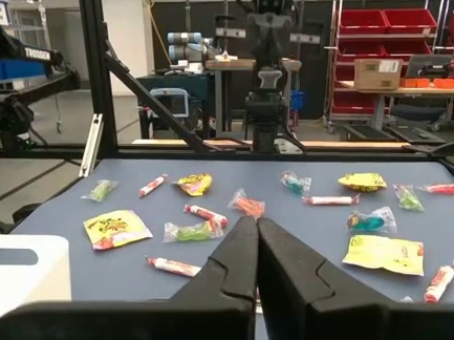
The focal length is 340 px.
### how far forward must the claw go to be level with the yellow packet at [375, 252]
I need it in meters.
0.246 meters

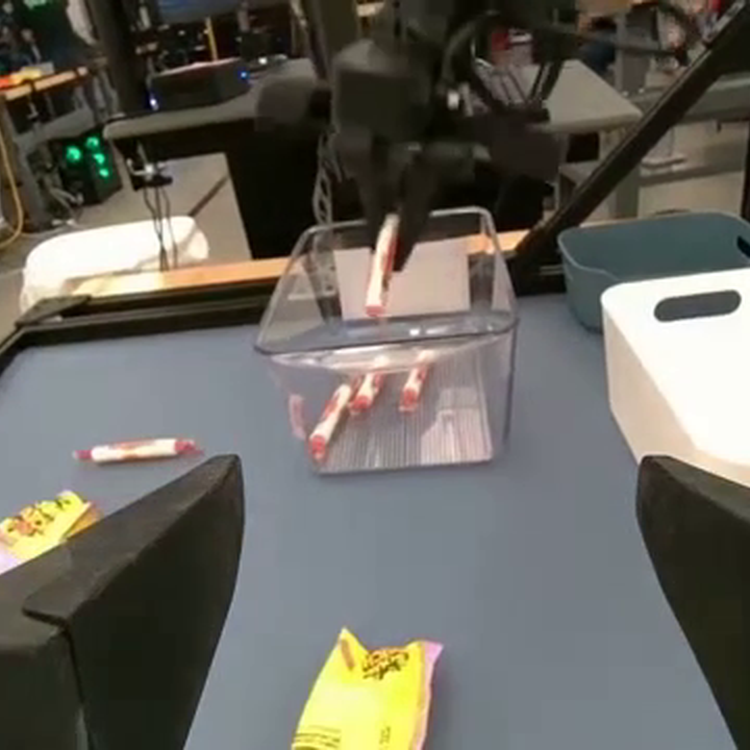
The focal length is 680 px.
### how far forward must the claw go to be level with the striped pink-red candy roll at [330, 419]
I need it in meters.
0.282 meters

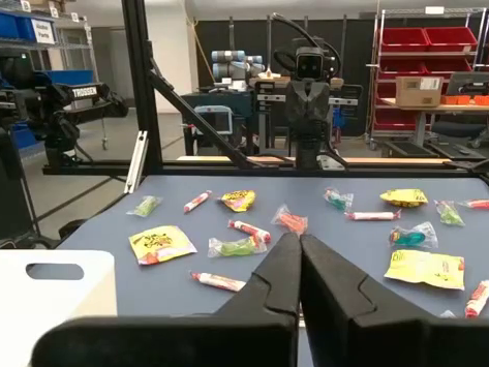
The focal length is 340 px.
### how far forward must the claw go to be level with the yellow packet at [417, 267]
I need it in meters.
0.246 meters

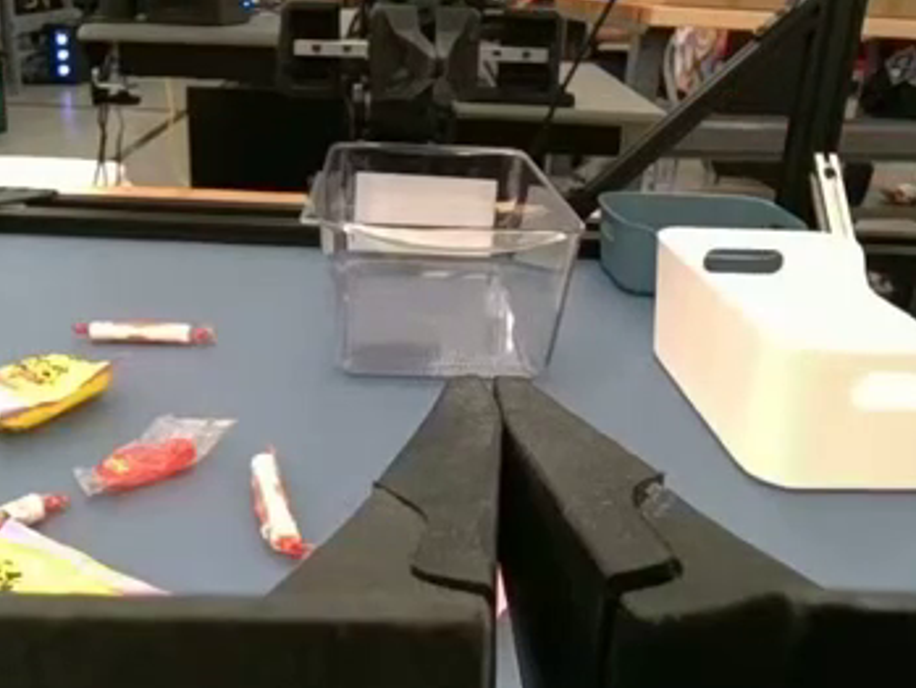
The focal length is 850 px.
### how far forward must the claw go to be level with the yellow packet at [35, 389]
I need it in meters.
0.307 meters

